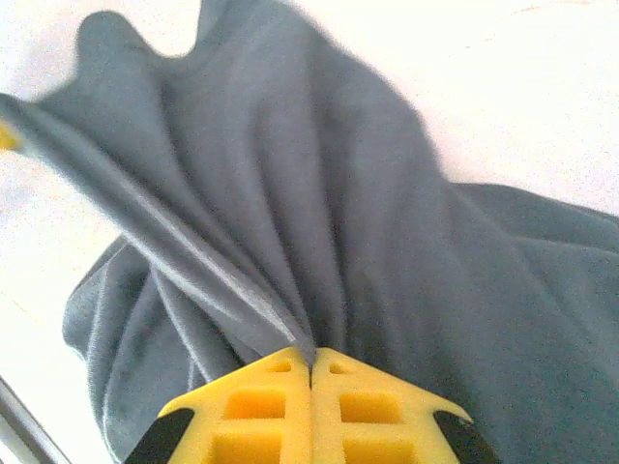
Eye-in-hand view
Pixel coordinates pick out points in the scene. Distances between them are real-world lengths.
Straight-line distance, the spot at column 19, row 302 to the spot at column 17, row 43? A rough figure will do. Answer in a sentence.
The direct distance between the spot at column 19, row 302 and the spot at column 17, row 43 works out to 0.19 meters.
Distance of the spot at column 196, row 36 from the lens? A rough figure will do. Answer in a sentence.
Seen from the camera, the spot at column 196, row 36 lies at a depth of 0.22 meters.
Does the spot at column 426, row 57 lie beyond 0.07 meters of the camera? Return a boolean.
True
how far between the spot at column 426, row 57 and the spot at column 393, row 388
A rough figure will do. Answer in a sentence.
The Euclidean distance from the spot at column 426, row 57 to the spot at column 393, row 388 measures 0.16 meters.
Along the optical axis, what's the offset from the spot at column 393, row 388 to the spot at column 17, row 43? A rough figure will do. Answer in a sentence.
With the spot at column 393, row 388 set to zero depth, the spot at column 17, row 43 sits at 0.20 meters.
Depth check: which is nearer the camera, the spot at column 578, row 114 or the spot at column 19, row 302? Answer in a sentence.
Of the spot at column 578, row 114 and the spot at column 19, row 302, the one in front from the camera's view is the spot at column 578, row 114.
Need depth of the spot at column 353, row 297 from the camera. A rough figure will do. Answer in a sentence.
Judging by eye, the spot at column 353, row 297 is 0.16 meters from the camera.
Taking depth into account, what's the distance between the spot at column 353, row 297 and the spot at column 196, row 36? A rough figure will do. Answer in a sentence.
The distance separating the spot at column 353, row 297 and the spot at column 196, row 36 is roughly 0.18 meters.
